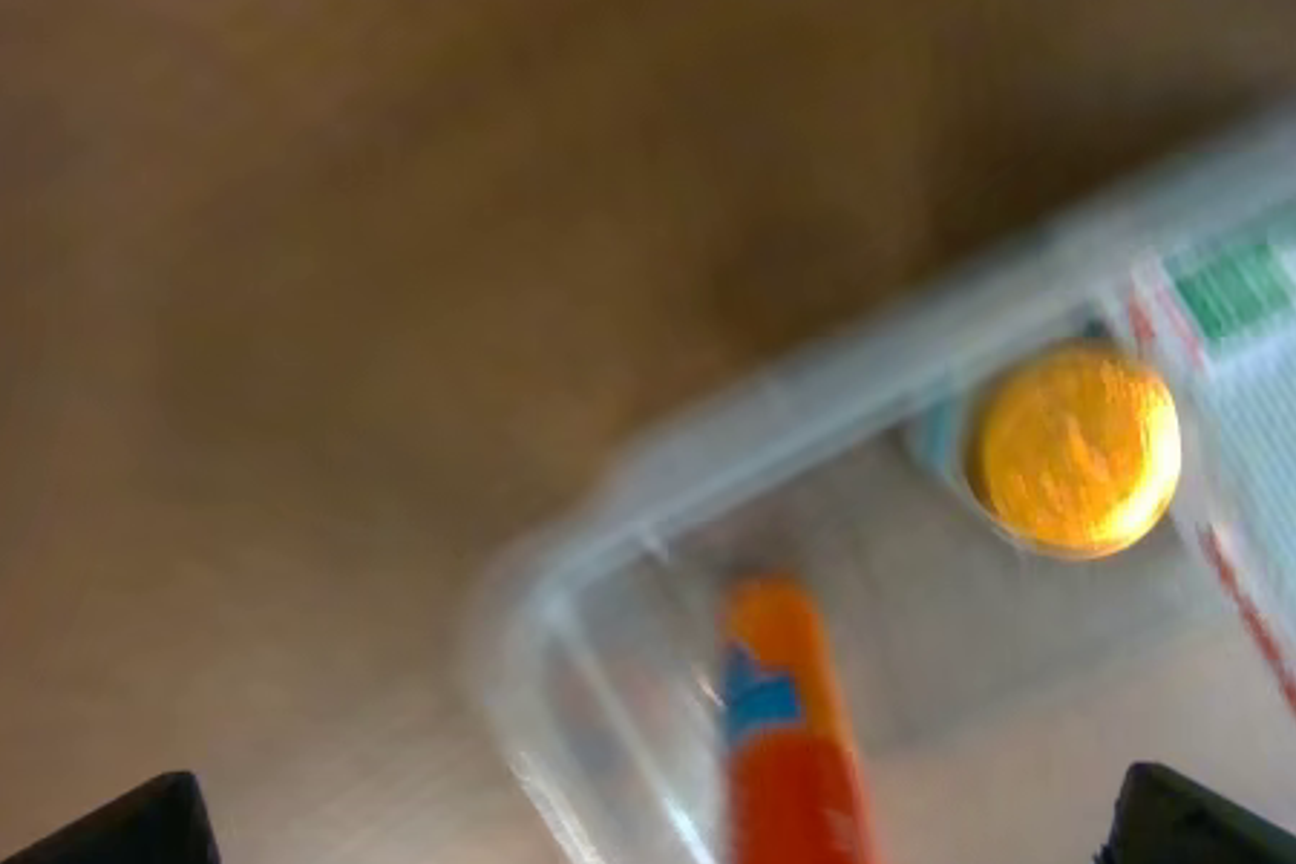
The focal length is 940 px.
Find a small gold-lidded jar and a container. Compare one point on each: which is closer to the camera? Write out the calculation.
Small gold-lidded jar: at (1075, 442), depth ≈ 18.3 cm
Container: at (1044, 672), depth ≈ 25.4 cm
Depths: 18.3 < 25.4
Answer: small gold-lidded jar
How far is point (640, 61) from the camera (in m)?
0.22
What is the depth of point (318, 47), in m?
0.22
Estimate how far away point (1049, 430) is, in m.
0.18
